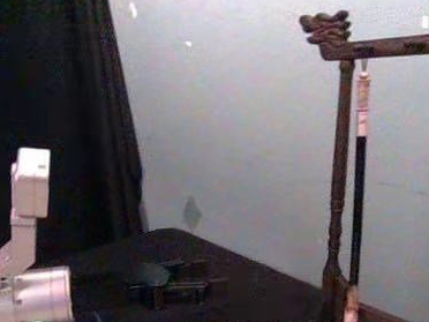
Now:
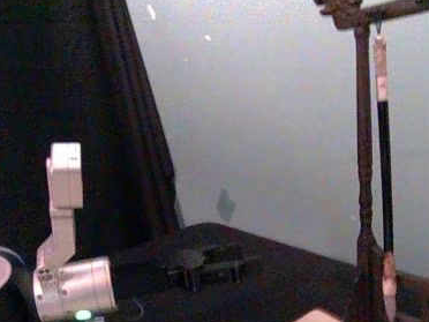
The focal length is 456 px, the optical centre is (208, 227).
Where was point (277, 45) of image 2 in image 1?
[258, 61]
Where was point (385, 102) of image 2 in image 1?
[364, 137]
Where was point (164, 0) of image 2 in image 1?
[148, 0]
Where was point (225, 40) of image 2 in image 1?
[207, 49]
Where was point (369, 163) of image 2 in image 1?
[342, 194]
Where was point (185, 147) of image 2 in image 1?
[156, 150]
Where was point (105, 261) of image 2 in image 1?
[66, 271]
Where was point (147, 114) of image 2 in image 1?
[119, 113]
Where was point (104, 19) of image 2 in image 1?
[84, 11]
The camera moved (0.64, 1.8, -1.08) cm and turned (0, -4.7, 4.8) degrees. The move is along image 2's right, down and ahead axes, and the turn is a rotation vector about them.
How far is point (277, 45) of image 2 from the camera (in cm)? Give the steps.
Match in image 1: (258, 61)
Lens distortion: small
Corrected for the turn = (258, 61) rotated by (0, 4.7, -4.8) degrees = (282, 54)
Disparity in y = 54 - 45 = 9 px, too small to triangulate
Estimated depth ≈ 68.1 cm
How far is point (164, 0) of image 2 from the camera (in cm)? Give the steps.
Match in image 1: (148, 0)
Lens distortion: small
Corrected for the turn = (148, 0) rotated by (0, 4.7, -4.8) degrees = (167, 6)
Disparity in y = 6 - 0 = 6 px, too small to triangulate
Estimated depth ≈ 88.2 cm
